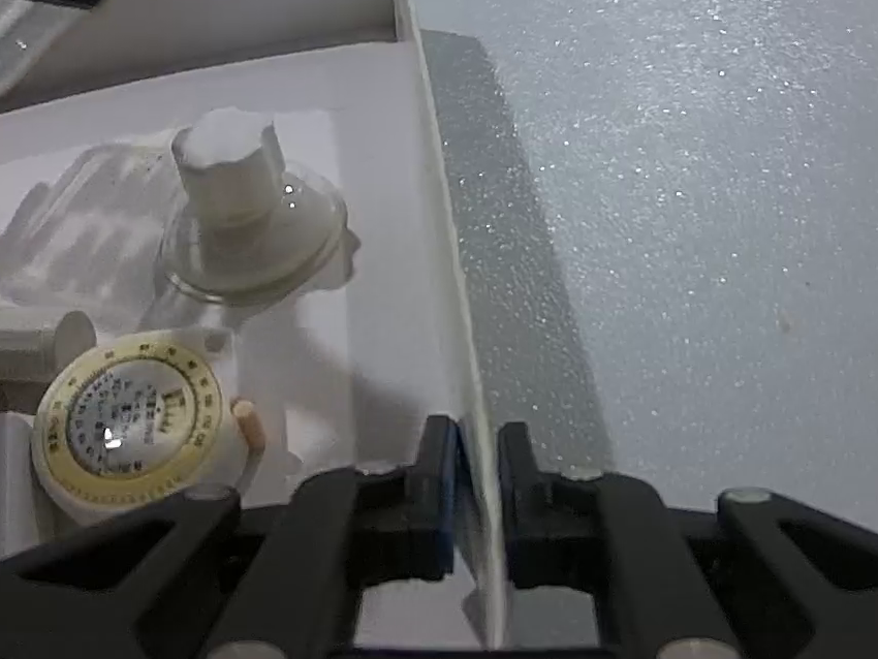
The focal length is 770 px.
**depth from camera for the white suction-cup knob seen at x=229, y=161
[A] 6.5 centimetres
[B] 11.0 centimetres
[C] 18.6 centimetres**
[C] 18.6 centimetres

**What's the white suction-cup knob seen at x=229, y=161's width?
[A] 5.2 centimetres
[B] 2.7 centimetres
[C] 1.4 centimetres**
[B] 2.7 centimetres

